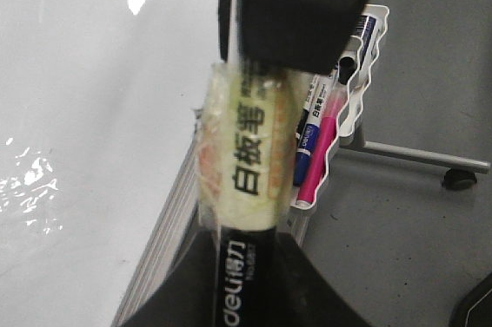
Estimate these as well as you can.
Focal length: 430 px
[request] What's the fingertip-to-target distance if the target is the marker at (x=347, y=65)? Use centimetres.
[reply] 38.8
